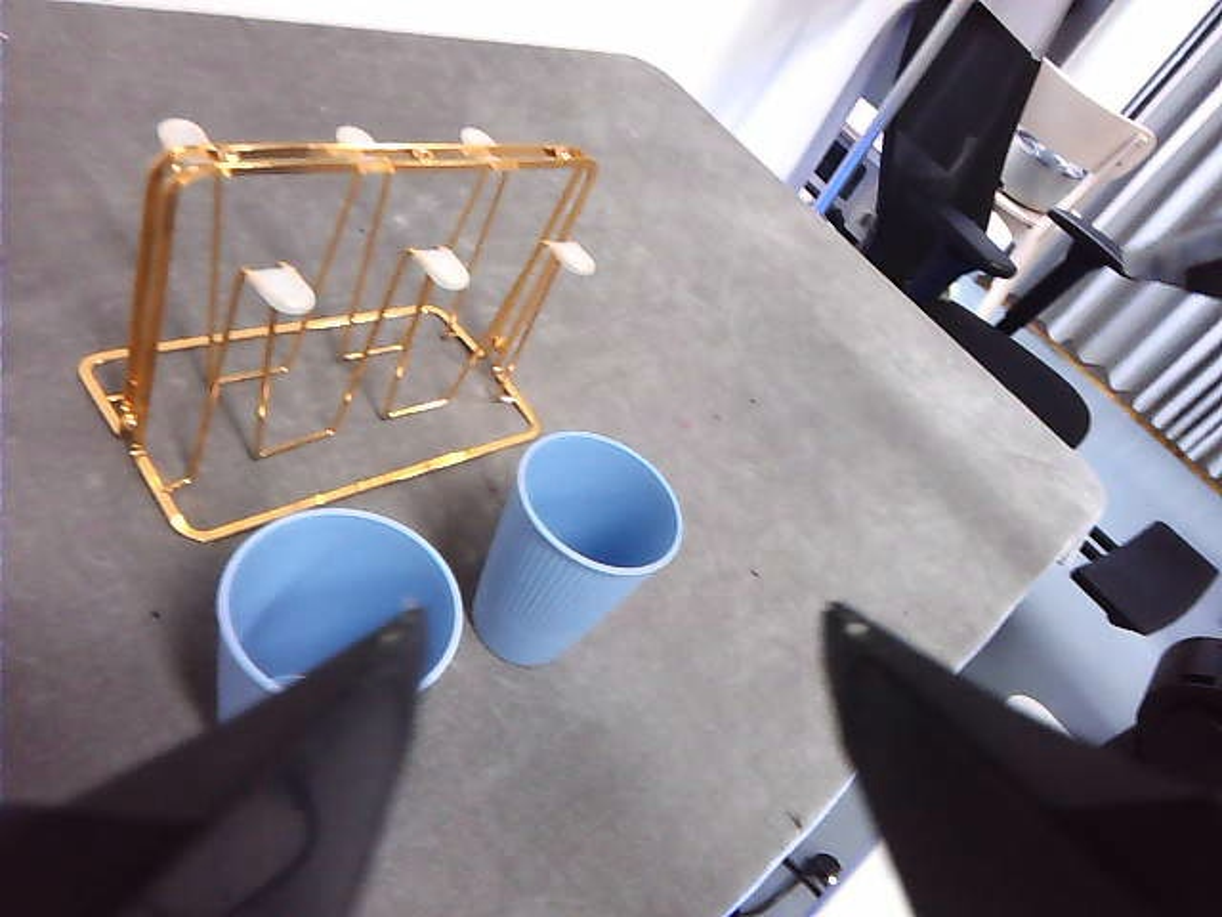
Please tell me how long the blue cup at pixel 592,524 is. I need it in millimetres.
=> 117 millimetres
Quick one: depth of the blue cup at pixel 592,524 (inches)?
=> 17.7 inches
